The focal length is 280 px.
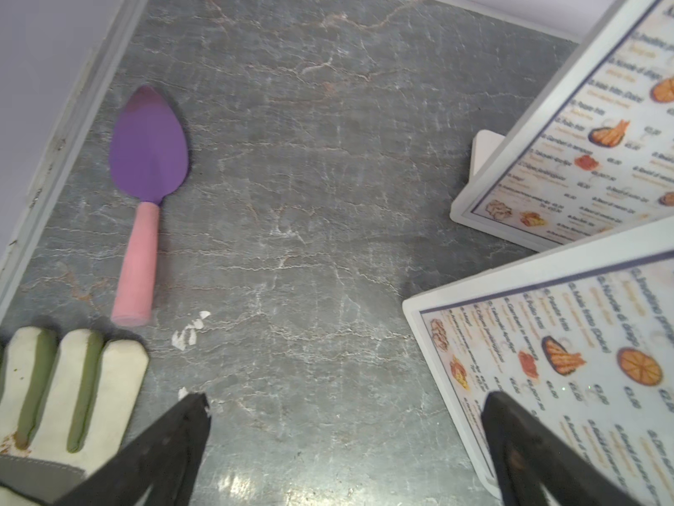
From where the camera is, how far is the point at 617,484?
5.88 inches

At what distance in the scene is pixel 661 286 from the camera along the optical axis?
4.46 inches

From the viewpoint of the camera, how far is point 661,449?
0.129 meters

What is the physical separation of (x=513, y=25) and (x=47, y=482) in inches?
25.16

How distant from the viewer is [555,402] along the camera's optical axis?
0.167 meters

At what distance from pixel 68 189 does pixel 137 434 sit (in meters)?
0.221

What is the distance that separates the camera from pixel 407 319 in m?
0.272

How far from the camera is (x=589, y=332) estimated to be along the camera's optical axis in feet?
0.461

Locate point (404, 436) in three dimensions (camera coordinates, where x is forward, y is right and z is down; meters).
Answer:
(0.255, 0.060, 0.153)

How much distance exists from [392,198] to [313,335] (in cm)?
15.2

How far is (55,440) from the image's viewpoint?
22.8cm

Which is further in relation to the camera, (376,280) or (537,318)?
(376,280)

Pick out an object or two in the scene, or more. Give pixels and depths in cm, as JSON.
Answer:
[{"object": "purple trowel", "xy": [148, 144], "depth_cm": 27.6}, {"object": "cream glove", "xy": [40, 386], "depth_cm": 23.2}]

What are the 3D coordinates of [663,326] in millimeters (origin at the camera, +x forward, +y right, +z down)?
(116, 135, 28)

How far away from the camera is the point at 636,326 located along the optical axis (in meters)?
0.124

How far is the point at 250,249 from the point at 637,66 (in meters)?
0.294

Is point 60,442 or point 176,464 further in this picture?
point 60,442

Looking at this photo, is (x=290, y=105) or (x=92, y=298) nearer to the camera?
(x=92, y=298)
